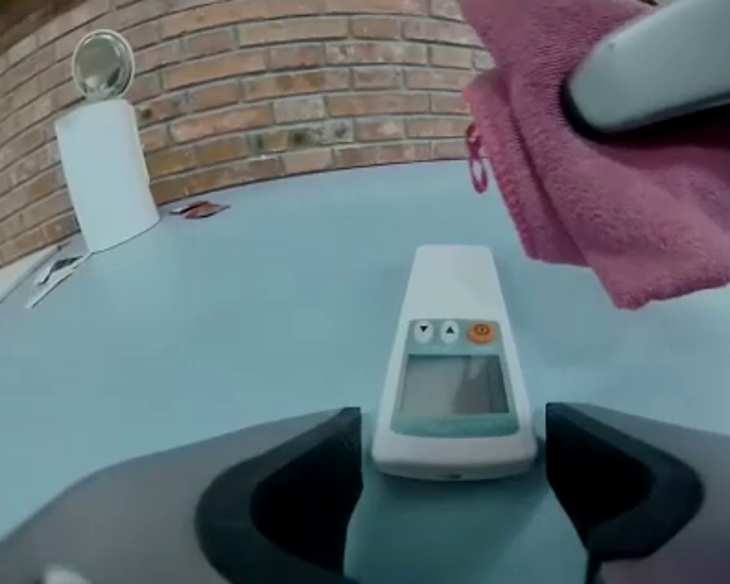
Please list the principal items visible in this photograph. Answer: The photograph shows a white handheld device with a screen and buttons, a pink cloth, a white cylindrical container with a raised round lid, some small items near it, a light blue surface, a brick wall and parts of grippers.
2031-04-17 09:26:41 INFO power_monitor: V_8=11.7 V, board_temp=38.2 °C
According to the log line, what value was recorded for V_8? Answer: The recorded value of V_8 was 11.7 V.
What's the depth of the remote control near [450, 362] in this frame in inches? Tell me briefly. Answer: About 4.3 inches.
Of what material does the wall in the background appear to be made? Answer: Brick, with mortar joints.
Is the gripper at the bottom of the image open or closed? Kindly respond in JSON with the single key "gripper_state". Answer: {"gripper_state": "open"}
